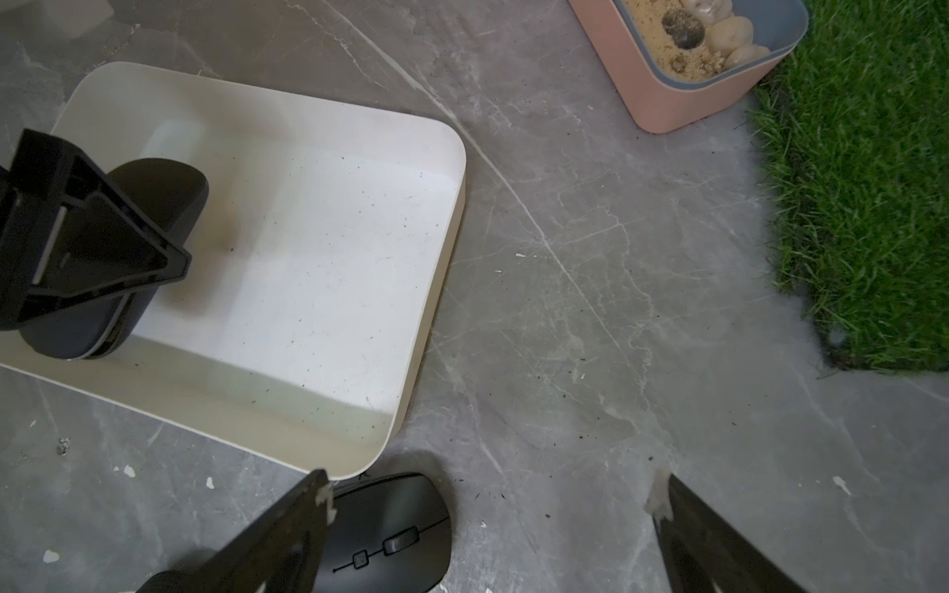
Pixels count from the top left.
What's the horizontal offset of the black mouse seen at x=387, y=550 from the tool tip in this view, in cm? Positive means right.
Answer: -4.6
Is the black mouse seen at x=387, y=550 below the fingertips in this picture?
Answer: yes
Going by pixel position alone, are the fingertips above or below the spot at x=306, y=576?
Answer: above
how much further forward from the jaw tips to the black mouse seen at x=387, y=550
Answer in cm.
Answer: 3.2
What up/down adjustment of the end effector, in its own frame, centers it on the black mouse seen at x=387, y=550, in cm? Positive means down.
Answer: +9.1
